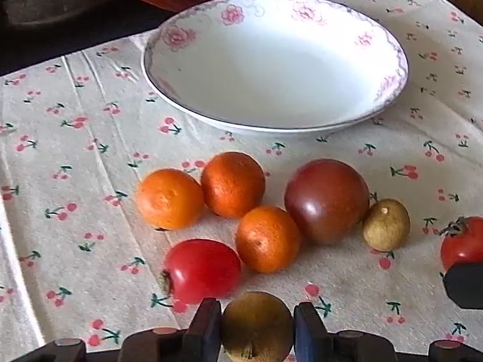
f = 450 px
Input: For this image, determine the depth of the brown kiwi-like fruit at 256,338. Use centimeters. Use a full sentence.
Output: The brown kiwi-like fruit at 256,338 is at a depth of 14.1 cm.
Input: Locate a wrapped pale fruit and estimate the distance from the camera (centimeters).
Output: There isn't a wrapped pale fruit in this view.
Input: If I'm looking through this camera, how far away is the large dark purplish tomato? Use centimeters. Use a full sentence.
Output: The distance between the camera and the large dark purplish tomato comes out to 20.9 cm.
